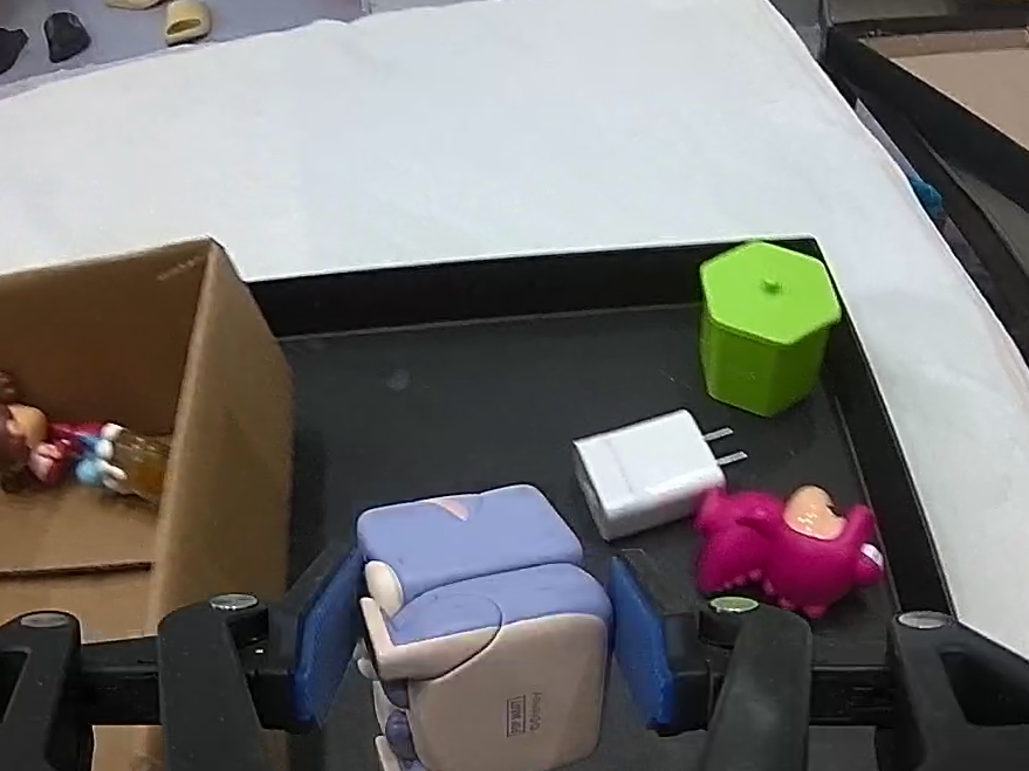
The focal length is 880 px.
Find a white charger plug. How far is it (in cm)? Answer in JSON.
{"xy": [651, 472], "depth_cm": 29.7}
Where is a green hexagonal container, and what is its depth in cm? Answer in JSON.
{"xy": [765, 343], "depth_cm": 30.3}
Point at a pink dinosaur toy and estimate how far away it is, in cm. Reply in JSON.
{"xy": [786, 548], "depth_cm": 26.3}
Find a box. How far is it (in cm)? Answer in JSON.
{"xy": [218, 472], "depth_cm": 24.2}
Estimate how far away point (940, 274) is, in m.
0.376
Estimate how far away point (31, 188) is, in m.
0.545
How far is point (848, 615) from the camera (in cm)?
27.0
